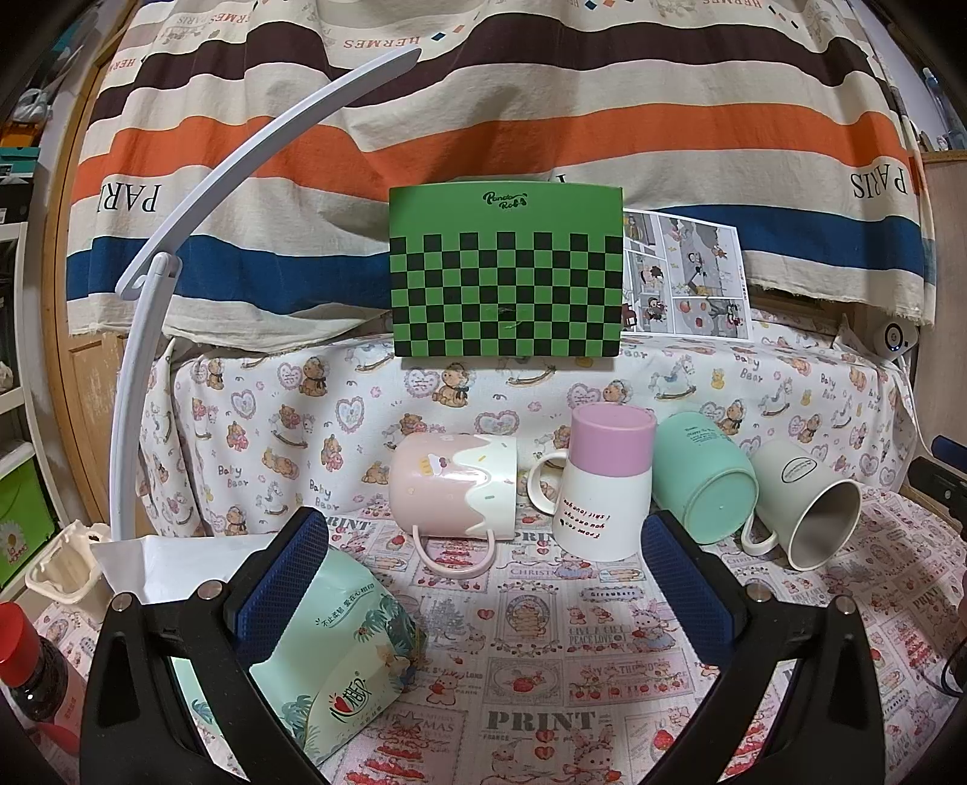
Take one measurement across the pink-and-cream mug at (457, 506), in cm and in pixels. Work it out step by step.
Real size ≈ 9.2 cm
Opposite edges: (390, 505), (516, 507)
Size in pixels = √((516 - 390)² + (507 - 505)²) = 126 px
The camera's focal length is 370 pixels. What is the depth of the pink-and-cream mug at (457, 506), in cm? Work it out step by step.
Depth = focal length · real size / size in pixels = 370 · 9.2 / 126 = 27.0 cm
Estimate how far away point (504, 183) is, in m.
0.235
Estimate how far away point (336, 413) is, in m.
0.324
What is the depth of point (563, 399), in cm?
30.3
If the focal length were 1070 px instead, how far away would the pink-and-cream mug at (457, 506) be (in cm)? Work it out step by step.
Depth = focal length · real size / size in pixels = 1070 · 9.2 / 126 = 78.1 cm
